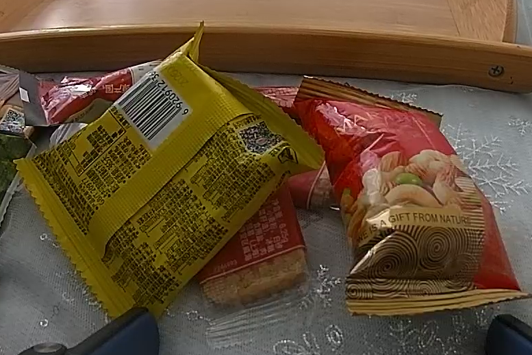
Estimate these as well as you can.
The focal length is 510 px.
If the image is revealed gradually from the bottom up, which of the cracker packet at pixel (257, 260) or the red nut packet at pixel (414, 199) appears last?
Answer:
The red nut packet
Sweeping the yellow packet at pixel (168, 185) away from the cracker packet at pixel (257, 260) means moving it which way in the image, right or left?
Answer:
Left
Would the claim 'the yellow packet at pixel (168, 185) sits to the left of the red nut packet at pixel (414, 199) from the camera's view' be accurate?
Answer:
Yes
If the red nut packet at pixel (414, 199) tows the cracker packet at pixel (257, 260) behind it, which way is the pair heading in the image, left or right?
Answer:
Right
